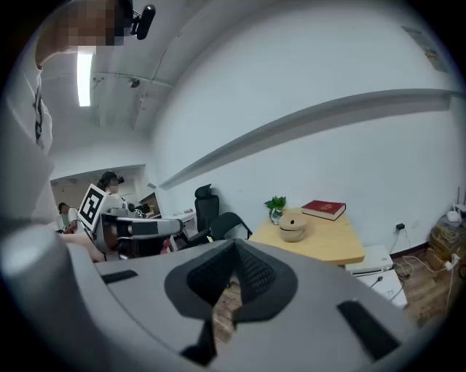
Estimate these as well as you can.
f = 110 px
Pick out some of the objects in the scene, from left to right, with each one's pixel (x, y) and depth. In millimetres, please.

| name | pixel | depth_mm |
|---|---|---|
| white desk | [188, 219] | 1755 |
| black office chair | [206, 204] | 1412 |
| black office chair | [226, 221] | 1180 |
| green potted plant | [276, 205] | 996 |
| beige round container | [293, 227] | 511 |
| red hardcover book | [330, 211] | 556 |

